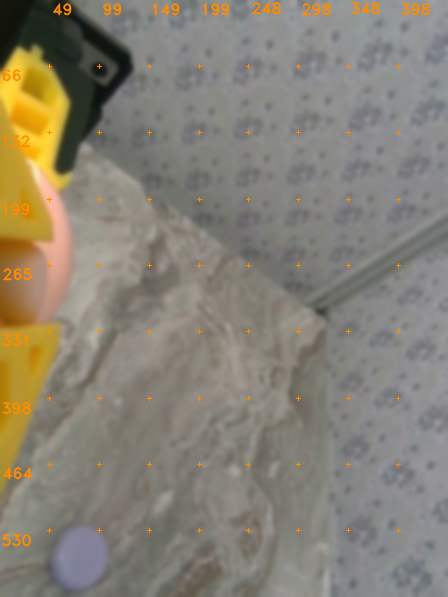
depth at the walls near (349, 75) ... 25.2 inches
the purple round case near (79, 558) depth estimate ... 15.5 inches
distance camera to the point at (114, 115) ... 28.6 inches
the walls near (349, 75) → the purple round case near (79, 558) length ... 26.0 inches
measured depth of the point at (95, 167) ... 26.7 inches
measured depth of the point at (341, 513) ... 25.8 inches
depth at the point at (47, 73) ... 5.3 inches
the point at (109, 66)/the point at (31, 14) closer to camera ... the point at (31, 14)
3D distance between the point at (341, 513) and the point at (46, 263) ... 26.1 inches
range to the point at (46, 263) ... 3.9 inches
